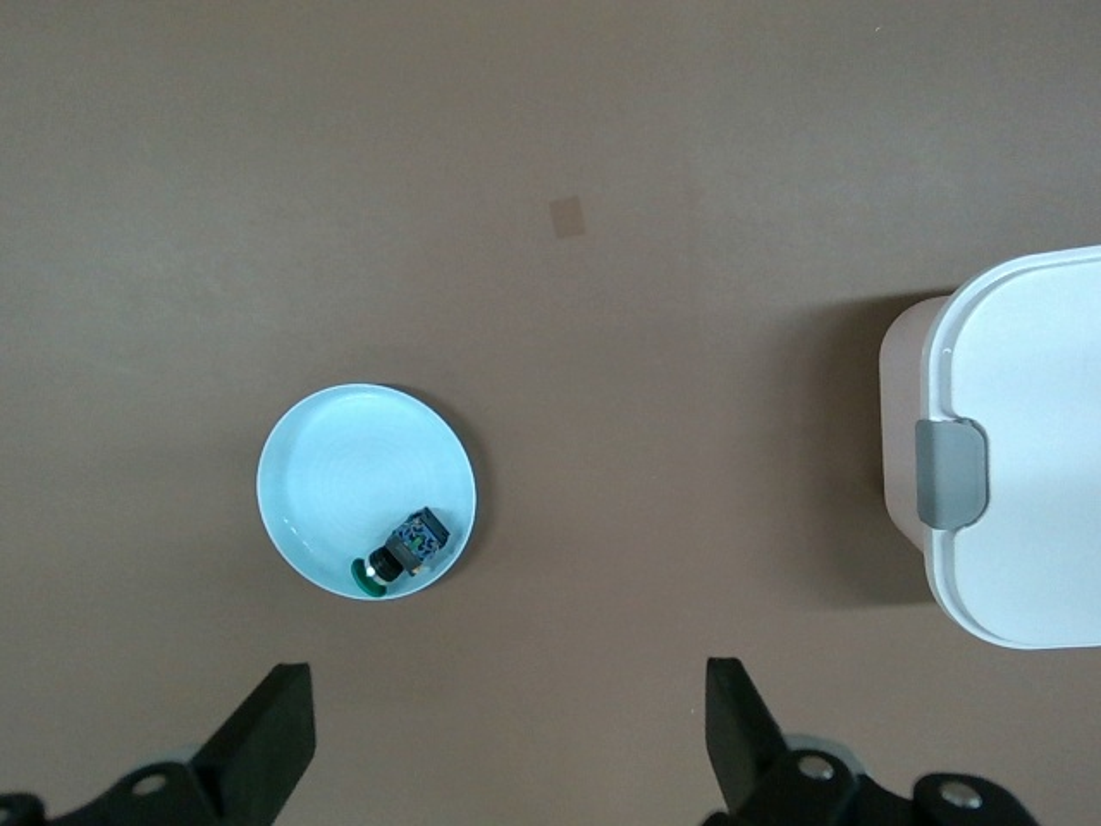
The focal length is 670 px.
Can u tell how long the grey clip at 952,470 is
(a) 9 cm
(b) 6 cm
b
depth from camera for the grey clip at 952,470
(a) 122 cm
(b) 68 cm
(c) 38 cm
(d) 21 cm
c
